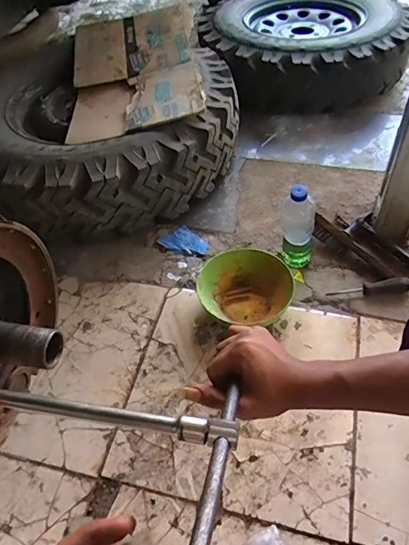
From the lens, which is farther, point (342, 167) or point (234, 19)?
point (234, 19)

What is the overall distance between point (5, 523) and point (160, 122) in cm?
81.4

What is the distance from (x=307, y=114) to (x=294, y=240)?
0.583 m

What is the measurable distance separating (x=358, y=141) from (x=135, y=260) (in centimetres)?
74.5

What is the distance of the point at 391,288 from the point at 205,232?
1.444 feet

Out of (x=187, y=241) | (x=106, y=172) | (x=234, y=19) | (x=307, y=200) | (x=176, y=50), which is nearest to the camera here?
(x=307, y=200)

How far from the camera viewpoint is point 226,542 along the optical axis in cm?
64.5

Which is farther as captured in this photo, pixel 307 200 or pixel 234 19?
pixel 234 19

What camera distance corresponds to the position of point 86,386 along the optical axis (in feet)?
2.672

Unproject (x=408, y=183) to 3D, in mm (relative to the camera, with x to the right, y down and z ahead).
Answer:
(411, -179, 848)

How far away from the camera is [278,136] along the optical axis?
4.136 feet

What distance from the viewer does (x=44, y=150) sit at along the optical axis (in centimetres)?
92.5

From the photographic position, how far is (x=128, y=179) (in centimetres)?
90.1

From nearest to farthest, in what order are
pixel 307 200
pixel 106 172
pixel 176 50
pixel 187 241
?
pixel 307 200
pixel 106 172
pixel 187 241
pixel 176 50

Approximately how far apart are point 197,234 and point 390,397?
71.7 cm

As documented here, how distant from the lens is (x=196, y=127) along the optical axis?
3.169 feet

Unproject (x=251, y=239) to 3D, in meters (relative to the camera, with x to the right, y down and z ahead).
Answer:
(0.115, -0.080, 1.027)

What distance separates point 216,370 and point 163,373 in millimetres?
402

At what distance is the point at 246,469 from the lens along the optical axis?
2.299 feet

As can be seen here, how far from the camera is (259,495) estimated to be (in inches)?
26.61

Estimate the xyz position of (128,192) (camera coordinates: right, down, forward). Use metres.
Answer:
(-0.165, -0.173, 0.919)

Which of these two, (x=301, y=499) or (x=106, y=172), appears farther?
(x=106, y=172)

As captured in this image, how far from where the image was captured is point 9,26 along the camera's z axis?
2.650 feet
